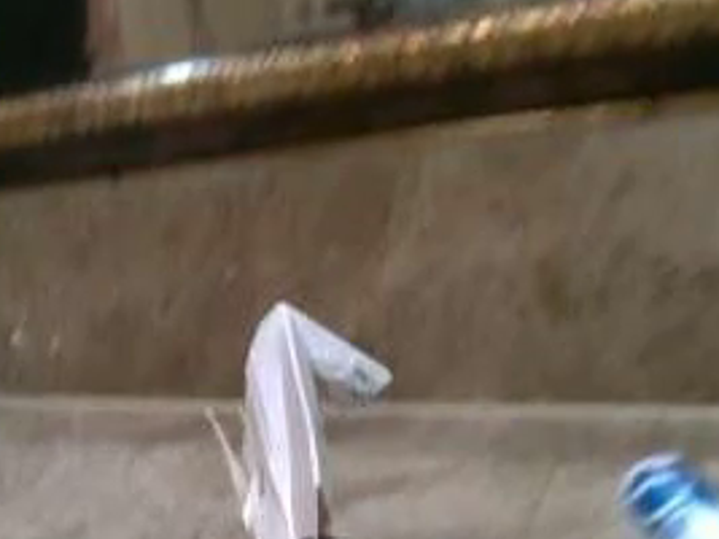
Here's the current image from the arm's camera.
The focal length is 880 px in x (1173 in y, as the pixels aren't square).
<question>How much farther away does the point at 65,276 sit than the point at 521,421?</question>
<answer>Looks like 111 millimetres.</answer>
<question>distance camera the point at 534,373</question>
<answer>Roughly 528 millimetres from the viewpoint.</answer>
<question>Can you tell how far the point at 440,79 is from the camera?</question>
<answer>Roughly 503 millimetres.</answer>
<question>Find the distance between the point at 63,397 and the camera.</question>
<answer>Roughly 658 millimetres from the viewpoint.</answer>
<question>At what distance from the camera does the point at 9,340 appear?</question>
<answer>Roughly 664 millimetres.</answer>
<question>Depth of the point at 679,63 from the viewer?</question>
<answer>The camera is 466 millimetres from the point at 679,63.</answer>
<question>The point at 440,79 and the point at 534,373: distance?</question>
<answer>It comes to 140 millimetres.</answer>
